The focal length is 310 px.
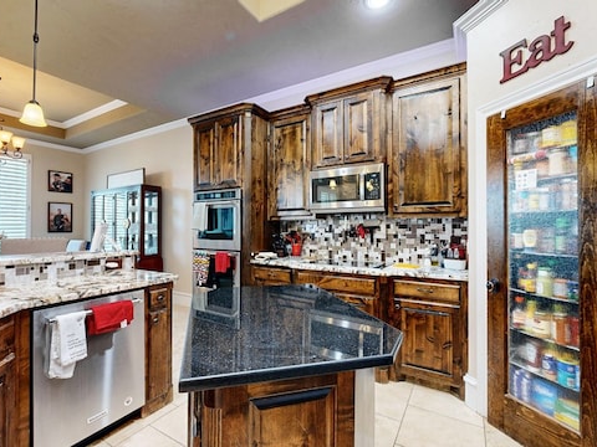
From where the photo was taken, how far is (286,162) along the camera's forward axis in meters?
3.59

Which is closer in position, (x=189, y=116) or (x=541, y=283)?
(x=541, y=283)

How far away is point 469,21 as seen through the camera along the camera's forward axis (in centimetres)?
230

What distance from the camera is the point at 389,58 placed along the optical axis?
3.28 meters

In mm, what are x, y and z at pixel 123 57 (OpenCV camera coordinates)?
(-1734, -1636, 2983)

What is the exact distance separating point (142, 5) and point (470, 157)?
267 centimetres

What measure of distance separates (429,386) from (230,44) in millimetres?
3420

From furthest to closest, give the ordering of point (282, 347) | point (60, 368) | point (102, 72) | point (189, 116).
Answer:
point (189, 116), point (102, 72), point (60, 368), point (282, 347)

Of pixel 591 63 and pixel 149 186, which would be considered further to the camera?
pixel 149 186

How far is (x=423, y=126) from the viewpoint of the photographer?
280 centimetres

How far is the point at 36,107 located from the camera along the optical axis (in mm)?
2344

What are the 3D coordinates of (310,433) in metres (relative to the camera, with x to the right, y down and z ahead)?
(0.03, 0.62, 0.93)

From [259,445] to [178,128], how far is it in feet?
16.3

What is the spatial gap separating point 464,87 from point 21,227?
23.5ft

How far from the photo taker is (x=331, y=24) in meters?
2.64

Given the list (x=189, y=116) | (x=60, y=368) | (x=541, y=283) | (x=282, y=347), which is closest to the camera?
(x=282, y=347)

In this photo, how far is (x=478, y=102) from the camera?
2.27 m

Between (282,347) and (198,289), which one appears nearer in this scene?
(282,347)

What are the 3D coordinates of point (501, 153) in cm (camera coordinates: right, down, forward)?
(129, -45, 210)

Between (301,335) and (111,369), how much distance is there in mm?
1478

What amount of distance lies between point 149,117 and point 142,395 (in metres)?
4.05

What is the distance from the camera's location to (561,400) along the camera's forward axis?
1.85 meters

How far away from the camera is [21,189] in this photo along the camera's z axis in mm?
5463
